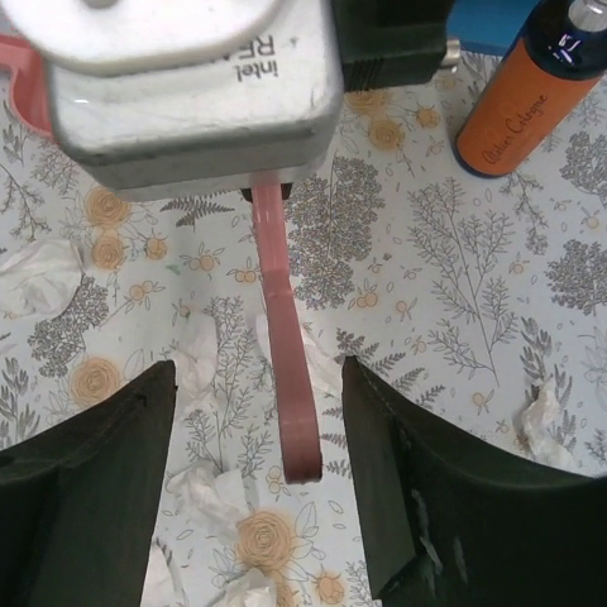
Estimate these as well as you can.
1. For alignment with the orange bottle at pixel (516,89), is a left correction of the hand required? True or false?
false
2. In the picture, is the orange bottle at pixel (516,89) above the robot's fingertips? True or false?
True.
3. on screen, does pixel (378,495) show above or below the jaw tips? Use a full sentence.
Pixel (378,495) appears below the jaw tips in the 2D image.
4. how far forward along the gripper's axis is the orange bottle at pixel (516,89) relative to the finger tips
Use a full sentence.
Only counting the approach direction, the orange bottle at pixel (516,89) is forward of the fingertip plane by 22.1 centimeters.
